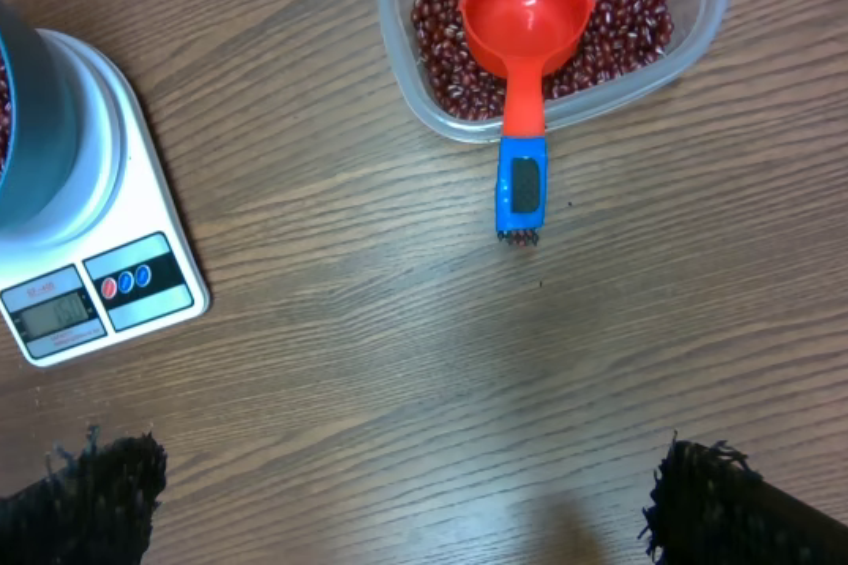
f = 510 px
The remaining forward travel before the fingers are even with the display is 25 centimeters.
The left-right offset of the red scoop with respect to the end effector is 6 centimeters to the right.
Aiming the tool tip at the blue bowl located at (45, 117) without moving forward requires 21 centimeters to the left and 4 centimeters up.
The white scale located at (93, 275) lies to the gripper's left.
From the hand's current position, the display is to the left.
The remaining forward travel before the fingers are even with the blue bowl is 22 centimeters.
In the wrist camera image, pointing straight at the red scoop requires the gripper to move up.
